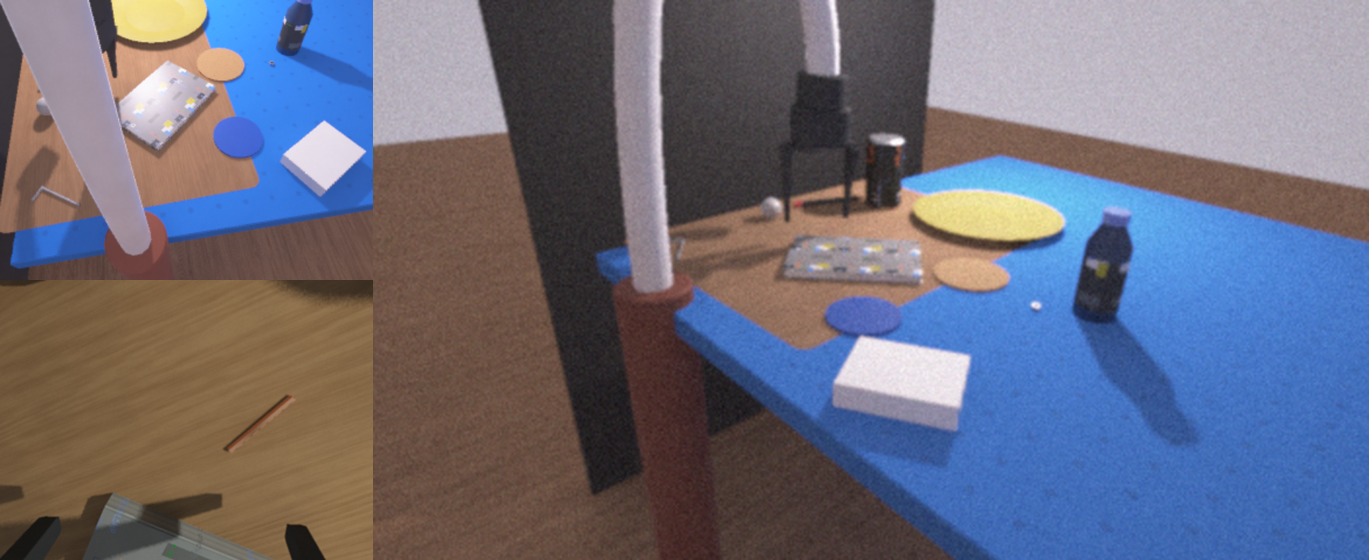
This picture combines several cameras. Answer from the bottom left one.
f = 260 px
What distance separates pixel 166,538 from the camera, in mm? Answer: Roughly 127 millimetres.
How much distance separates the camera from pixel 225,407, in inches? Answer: Roughly 4.6 inches.
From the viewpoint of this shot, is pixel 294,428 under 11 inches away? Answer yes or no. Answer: Yes.
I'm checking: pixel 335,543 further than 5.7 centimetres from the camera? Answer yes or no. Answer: Yes.
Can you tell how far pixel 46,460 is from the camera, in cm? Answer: Roughly 13.2 centimetres.
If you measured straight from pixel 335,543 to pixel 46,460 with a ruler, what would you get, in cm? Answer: Roughly 15.2 centimetres.
